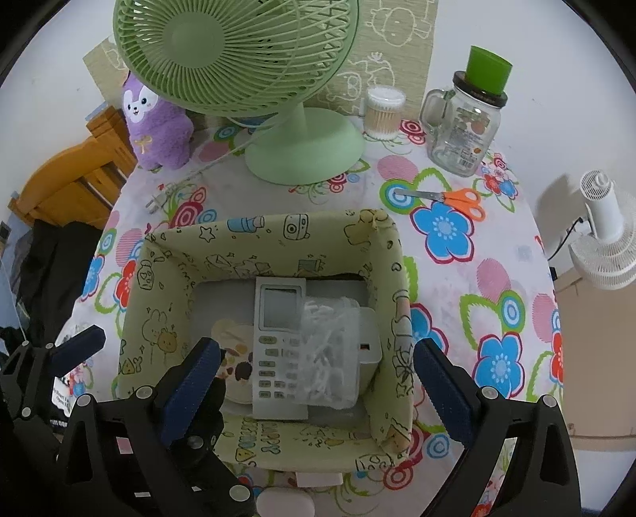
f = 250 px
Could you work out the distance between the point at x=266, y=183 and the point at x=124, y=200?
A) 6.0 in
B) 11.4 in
B
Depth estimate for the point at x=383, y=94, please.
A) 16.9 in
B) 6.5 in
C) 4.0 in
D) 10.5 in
D
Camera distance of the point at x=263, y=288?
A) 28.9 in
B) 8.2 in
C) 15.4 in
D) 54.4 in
B
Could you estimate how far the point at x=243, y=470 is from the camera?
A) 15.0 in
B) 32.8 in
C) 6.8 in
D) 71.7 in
C
